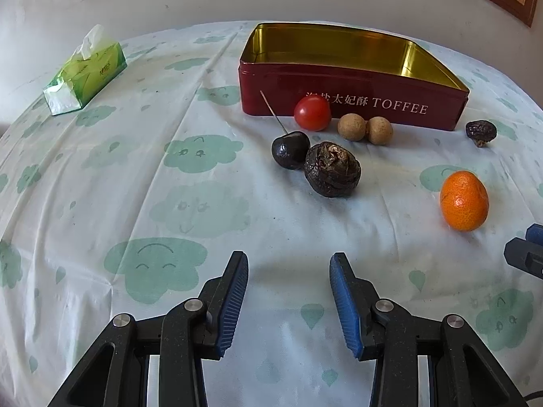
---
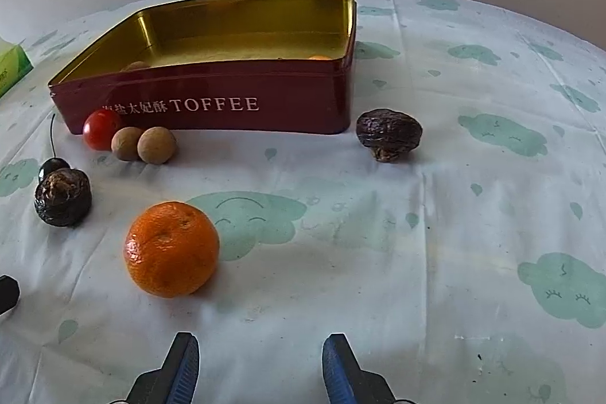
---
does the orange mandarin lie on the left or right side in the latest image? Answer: Left
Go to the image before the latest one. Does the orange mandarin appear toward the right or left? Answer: Right
